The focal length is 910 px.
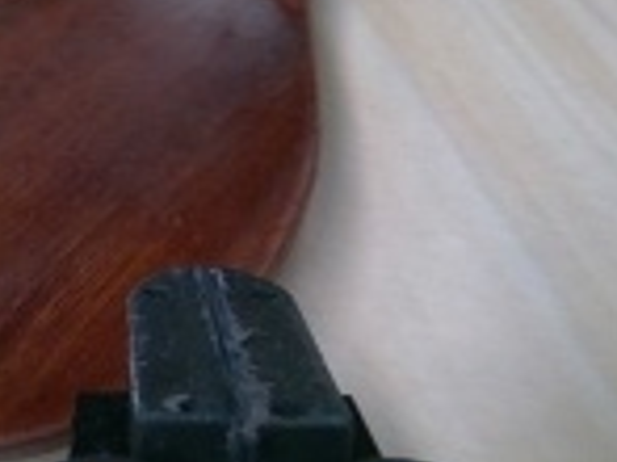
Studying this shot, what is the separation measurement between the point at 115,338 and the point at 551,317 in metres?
0.061

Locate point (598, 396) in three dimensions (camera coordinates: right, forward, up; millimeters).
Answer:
(35, 124, -21)

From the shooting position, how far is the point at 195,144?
118 mm

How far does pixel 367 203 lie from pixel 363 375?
0.091 ft

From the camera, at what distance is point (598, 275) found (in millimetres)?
134

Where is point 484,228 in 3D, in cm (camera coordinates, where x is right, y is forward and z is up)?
(2.4, 13.7, 0.0)

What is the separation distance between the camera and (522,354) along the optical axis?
12.7 cm

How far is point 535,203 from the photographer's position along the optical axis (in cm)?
14.0

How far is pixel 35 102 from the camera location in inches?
4.84

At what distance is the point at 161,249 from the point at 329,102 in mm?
53

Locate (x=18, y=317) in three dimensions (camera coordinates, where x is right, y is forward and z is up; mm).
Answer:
(-32, 98, -10)

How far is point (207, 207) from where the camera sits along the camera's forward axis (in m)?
0.111

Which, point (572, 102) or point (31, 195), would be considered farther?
point (572, 102)

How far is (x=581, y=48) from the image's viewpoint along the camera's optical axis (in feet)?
0.514

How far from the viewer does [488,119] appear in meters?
0.148

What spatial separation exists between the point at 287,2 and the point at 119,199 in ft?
0.167

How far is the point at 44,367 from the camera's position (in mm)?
95

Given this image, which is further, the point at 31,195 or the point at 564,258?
the point at 564,258

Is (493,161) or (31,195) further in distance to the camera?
(493,161)

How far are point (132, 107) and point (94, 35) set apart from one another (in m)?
0.020

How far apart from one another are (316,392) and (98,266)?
0.037 metres
